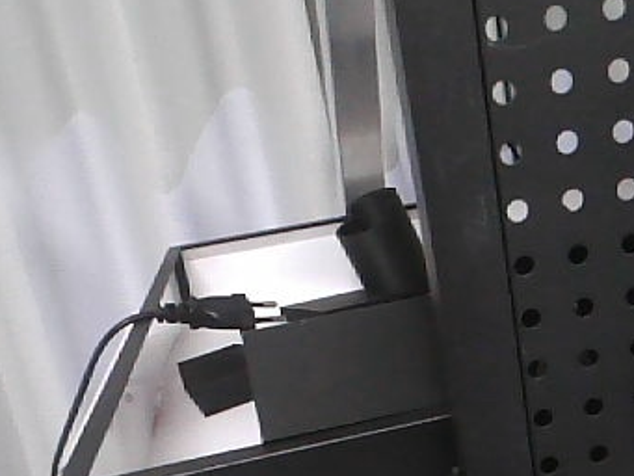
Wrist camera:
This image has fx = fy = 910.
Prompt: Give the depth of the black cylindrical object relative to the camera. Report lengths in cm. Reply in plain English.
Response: 59.1 centimetres or so.

